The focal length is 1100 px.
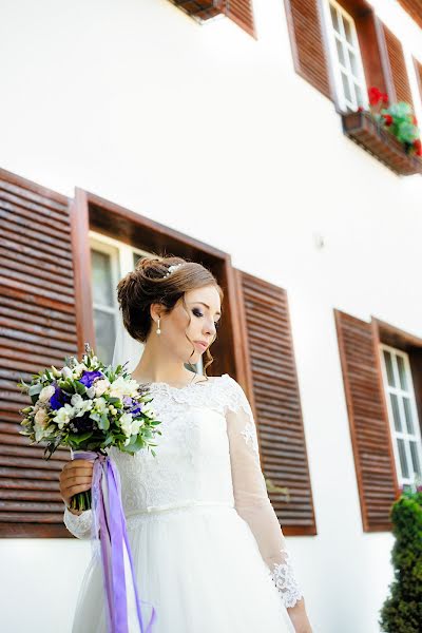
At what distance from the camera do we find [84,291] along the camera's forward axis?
15.6 feet

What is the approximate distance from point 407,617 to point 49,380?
4.08 meters

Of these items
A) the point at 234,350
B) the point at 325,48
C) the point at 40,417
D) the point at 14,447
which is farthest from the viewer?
the point at 325,48

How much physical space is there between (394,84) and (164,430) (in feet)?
22.7

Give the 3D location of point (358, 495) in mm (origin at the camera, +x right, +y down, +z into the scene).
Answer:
(922, 1121, 6914)

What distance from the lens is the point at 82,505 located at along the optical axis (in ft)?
9.74

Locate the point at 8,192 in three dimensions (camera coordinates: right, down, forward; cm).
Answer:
(-82, -50, 447)

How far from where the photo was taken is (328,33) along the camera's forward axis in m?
8.49

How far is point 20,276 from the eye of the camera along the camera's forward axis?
14.5ft

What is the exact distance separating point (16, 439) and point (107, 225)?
1.46 metres

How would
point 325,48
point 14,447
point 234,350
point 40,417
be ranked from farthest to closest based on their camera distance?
point 325,48 → point 234,350 → point 14,447 → point 40,417

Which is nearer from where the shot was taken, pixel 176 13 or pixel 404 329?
pixel 176 13

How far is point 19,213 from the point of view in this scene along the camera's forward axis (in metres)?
4.49

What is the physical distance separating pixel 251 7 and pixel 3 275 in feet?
11.6

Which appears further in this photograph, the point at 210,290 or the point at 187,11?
the point at 187,11

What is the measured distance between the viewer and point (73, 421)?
112 inches

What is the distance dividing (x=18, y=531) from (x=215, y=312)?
1.32 m

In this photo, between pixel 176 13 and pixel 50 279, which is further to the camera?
pixel 176 13

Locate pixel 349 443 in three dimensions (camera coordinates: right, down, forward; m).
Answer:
(0.88, 0.80, 6.98)

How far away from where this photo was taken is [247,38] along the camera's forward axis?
22.8ft

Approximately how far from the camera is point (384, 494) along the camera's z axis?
7.23 m

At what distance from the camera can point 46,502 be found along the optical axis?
422cm

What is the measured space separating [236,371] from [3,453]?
198cm
